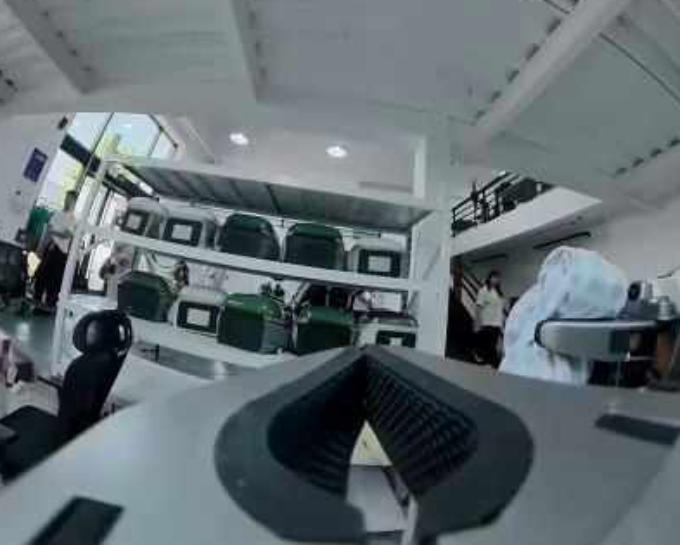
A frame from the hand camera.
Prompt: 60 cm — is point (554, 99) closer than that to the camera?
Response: no

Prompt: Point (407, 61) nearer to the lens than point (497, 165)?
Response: yes

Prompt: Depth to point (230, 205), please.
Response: 173 cm

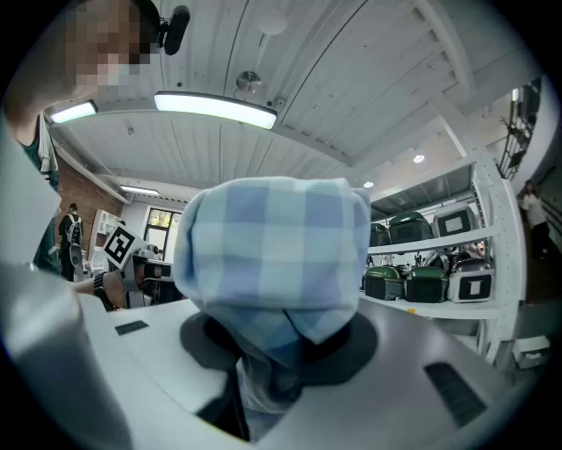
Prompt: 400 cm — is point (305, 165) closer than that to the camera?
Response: yes

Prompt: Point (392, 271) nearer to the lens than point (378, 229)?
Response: yes

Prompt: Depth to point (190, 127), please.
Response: 136 cm

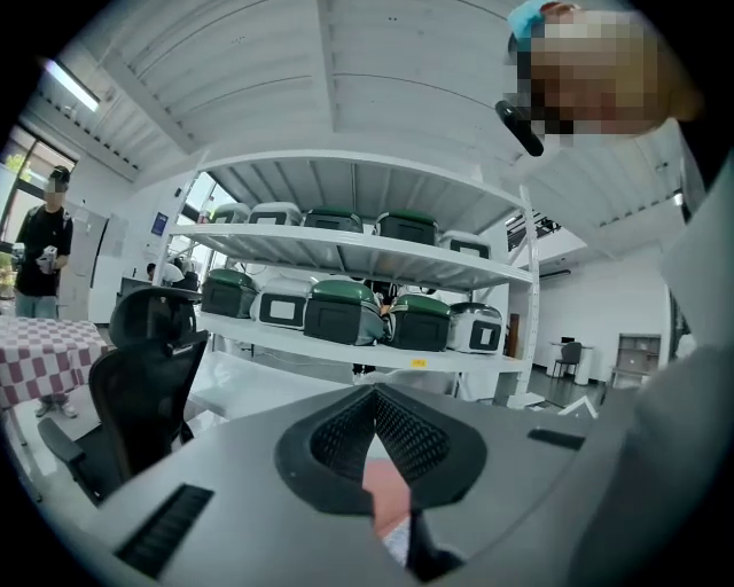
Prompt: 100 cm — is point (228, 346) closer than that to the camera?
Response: no

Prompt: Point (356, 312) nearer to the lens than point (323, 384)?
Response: yes

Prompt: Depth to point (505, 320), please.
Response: 105 cm

